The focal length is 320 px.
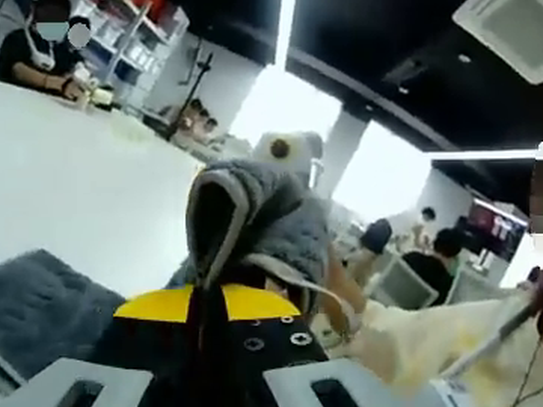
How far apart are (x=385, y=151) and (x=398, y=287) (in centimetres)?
465.6

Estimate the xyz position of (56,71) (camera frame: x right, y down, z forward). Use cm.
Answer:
(-113.5, -68.1, 132.0)

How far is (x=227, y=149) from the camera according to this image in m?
3.691

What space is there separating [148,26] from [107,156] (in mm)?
3474

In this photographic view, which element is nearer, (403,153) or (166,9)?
(166,9)

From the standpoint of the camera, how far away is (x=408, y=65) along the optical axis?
3656mm

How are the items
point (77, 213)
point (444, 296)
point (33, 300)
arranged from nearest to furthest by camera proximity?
point (33, 300), point (77, 213), point (444, 296)

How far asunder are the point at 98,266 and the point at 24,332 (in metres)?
0.220

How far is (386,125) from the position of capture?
6.019 m

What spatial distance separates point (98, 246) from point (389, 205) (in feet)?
20.612

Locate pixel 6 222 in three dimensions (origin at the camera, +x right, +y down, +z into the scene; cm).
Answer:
(-32.1, 4.0, 29.9)

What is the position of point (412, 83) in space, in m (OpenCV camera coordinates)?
(2.109, -1.585, 4.083)

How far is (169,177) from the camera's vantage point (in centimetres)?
110.8

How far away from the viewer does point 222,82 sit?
5.858 meters

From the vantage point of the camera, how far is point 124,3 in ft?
9.161

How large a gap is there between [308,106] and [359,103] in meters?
1.035

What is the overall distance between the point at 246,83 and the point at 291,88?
0.892 m

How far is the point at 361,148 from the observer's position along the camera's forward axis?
609.6 cm

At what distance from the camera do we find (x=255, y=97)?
5.914 metres

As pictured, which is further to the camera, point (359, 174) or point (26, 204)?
point (359, 174)

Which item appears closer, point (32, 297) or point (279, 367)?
point (279, 367)

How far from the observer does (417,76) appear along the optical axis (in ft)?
12.470

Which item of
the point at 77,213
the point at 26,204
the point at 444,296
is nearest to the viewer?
the point at 26,204
